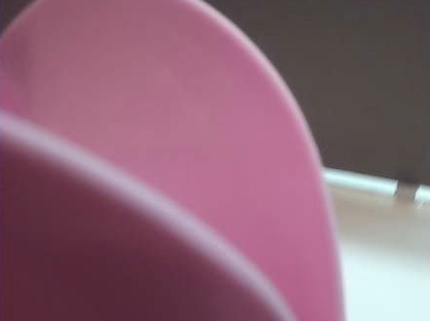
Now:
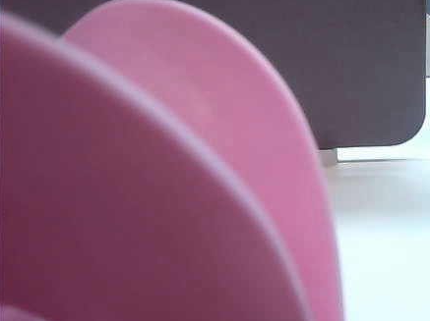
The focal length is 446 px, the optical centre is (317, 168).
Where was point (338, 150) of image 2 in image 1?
[420, 187]
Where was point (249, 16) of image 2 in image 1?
[365, 52]
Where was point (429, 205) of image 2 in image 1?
out of view
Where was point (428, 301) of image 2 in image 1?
out of view
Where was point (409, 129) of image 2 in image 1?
out of view
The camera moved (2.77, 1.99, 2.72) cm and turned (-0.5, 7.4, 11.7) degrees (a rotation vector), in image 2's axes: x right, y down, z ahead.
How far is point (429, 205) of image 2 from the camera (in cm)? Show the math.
Match in image 1: out of view, so can't triangulate
Depth by eye ≈ 39.2 cm
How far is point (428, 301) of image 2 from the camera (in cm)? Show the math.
Match in image 1: out of view, so can't triangulate
Depth by eye ≈ 29.4 cm
